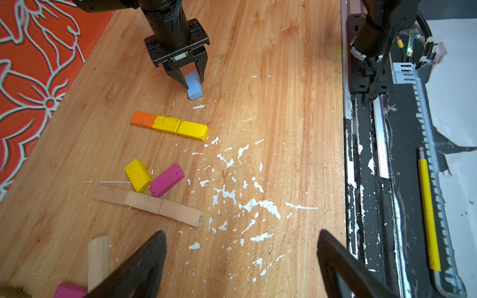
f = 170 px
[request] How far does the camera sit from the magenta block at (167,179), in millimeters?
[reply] 311 millimeters.
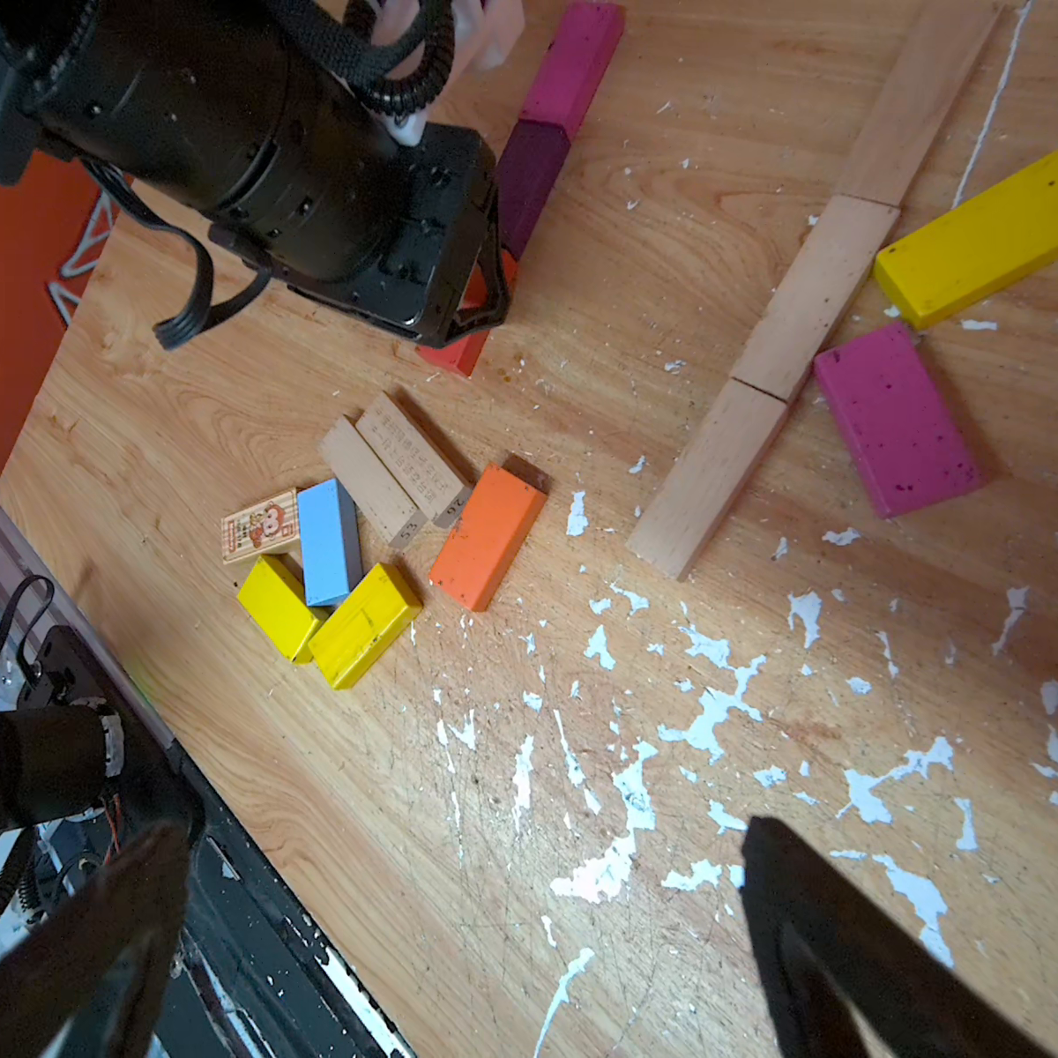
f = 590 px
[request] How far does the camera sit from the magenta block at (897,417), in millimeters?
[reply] 208 millimeters.
